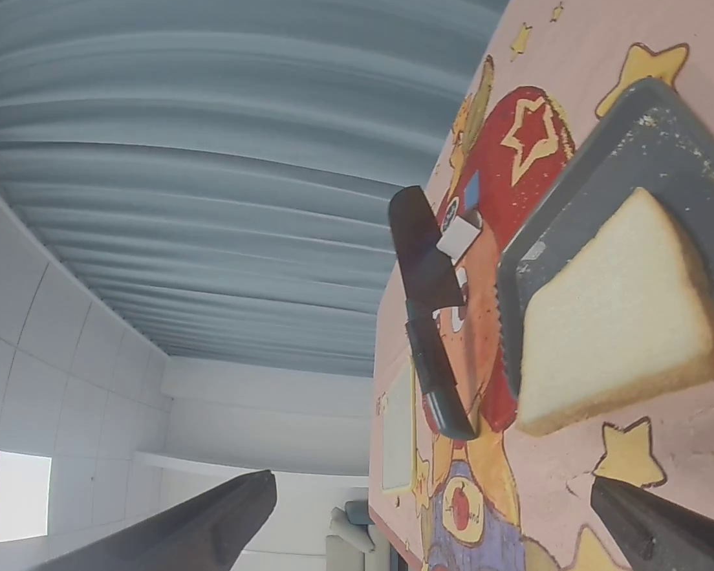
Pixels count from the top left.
<question>Where along the depth axis is point (x=555, y=30), counting from the camera? Measure in cm.</question>
<answer>around 18.7 cm</answer>
<question>How far apart, point to point, are point (x=480, y=505) and point (x=624, y=445)? Measure in cm.</question>
<answer>around 14.9 cm</answer>
<question>Estimate the distance between the camera and point (x=624, y=445). Measure in cm.</question>
<answer>around 9.7 cm</answer>
<question>Compared with point (x=379, y=272), is point (x=568, y=555) farther from the camera? Yes or no?</question>
<answer>no</answer>
